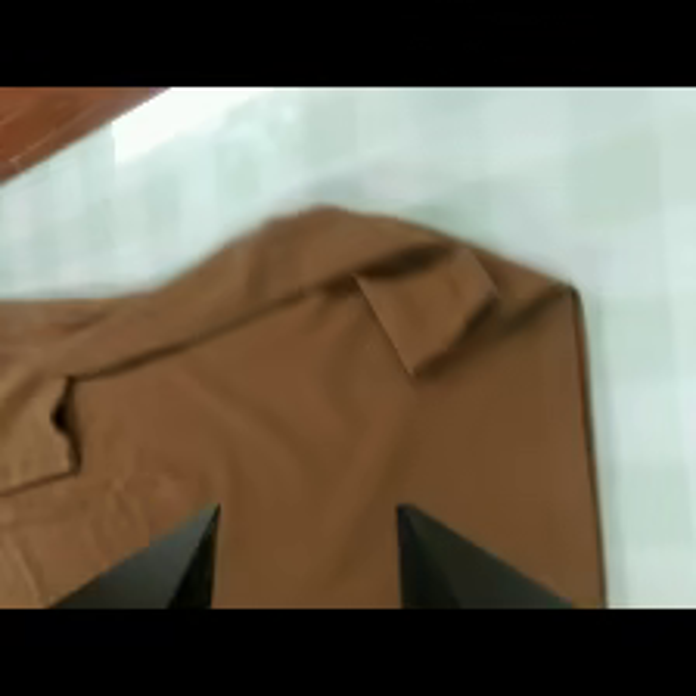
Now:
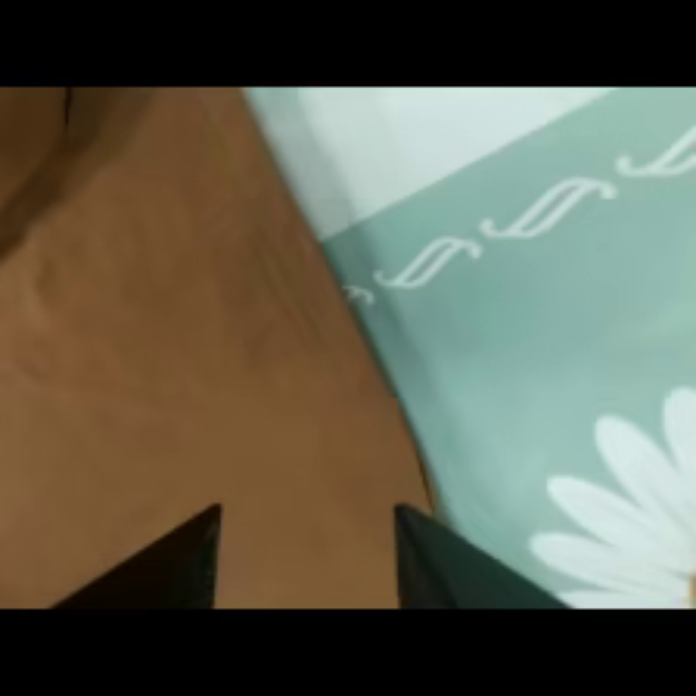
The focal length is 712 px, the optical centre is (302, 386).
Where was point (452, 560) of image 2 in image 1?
on the gripper
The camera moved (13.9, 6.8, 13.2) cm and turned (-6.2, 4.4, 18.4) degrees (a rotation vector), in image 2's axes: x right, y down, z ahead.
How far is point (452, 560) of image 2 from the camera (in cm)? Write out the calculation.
Same point in image 1: it moves with the camera, so can't triangulate
Depth ≈ 15.5 cm
